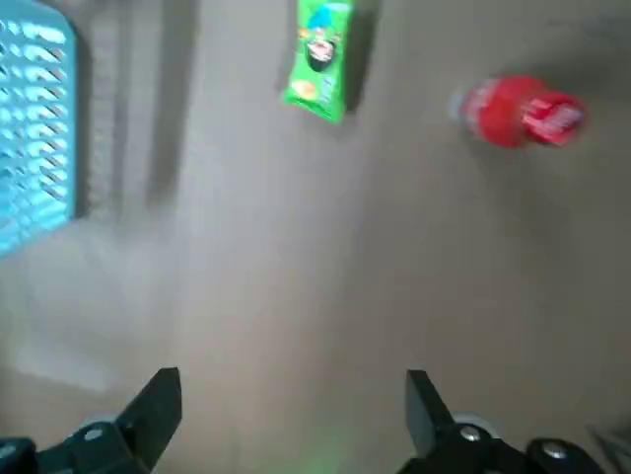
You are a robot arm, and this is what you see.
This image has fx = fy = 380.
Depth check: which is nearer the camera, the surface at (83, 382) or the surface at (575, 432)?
The surface at (575, 432)
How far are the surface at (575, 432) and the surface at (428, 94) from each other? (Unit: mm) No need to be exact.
485 millimetres
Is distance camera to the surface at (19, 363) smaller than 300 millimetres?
Nope
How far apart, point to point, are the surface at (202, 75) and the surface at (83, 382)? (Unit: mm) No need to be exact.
523 millimetres
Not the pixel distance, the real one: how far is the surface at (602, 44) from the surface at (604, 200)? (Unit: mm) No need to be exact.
154 millimetres
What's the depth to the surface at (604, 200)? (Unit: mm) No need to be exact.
403 millimetres
